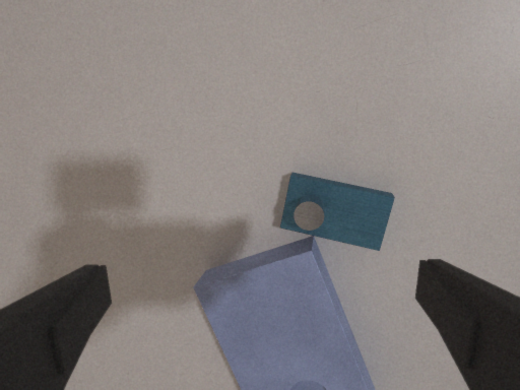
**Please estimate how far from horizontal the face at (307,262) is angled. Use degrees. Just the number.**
0

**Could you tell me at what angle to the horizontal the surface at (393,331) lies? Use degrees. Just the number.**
0

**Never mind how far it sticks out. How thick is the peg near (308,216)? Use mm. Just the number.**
18

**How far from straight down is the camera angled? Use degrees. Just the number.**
18

